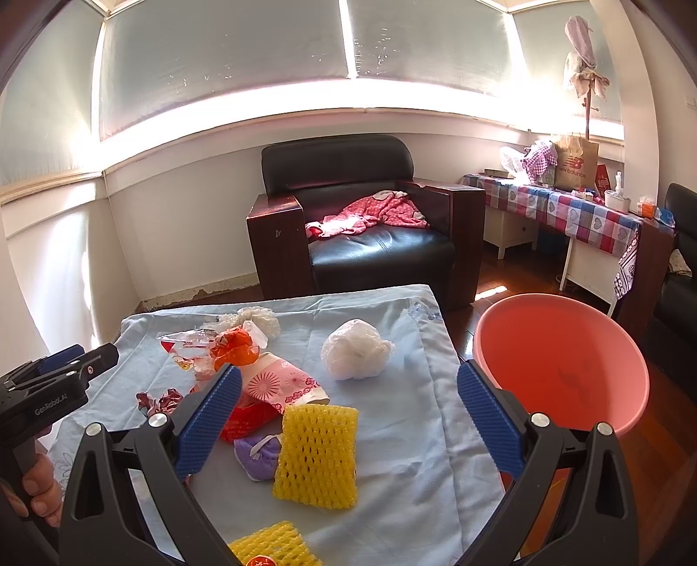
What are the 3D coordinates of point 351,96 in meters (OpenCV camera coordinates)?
(0.009, -1.089, 1.255)

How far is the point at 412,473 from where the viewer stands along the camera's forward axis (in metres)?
0.163

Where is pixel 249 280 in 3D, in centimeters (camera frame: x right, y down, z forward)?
(-61.5, -4.0, 157.3)

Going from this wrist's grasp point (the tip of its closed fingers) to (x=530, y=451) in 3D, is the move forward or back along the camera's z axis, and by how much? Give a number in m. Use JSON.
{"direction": "back", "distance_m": 0.077}

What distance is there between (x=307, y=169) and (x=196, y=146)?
0.638 meters

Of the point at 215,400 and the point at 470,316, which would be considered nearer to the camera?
the point at 215,400

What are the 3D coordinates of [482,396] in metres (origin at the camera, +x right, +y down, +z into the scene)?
(0.049, 0.040, 0.084)

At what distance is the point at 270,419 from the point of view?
219 mm

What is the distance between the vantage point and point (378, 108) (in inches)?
50.41

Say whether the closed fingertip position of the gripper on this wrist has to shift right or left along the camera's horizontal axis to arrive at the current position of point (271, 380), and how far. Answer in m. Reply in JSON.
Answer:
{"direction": "left", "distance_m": 0.071}

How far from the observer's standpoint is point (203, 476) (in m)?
0.163

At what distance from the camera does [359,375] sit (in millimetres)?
255

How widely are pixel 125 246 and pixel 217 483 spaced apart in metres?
1.723

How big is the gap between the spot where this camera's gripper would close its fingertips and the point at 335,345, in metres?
0.128

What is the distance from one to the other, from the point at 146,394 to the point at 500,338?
407mm

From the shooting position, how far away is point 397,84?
4.194ft

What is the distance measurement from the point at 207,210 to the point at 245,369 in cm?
139.1

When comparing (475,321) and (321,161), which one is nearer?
(475,321)

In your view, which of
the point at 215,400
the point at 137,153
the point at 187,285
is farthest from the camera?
the point at 187,285

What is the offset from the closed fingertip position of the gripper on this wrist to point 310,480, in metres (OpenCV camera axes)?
(-0.028, 0.098, 0.021)

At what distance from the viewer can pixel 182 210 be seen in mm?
1271

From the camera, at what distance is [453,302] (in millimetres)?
1122

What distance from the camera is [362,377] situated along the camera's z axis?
0.258 metres

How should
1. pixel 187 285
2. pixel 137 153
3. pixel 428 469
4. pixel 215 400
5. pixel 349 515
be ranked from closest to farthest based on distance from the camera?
pixel 215 400
pixel 349 515
pixel 428 469
pixel 137 153
pixel 187 285

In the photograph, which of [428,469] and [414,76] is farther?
[414,76]

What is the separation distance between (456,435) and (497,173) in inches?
77.53

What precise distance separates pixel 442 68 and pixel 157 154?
1.845 m
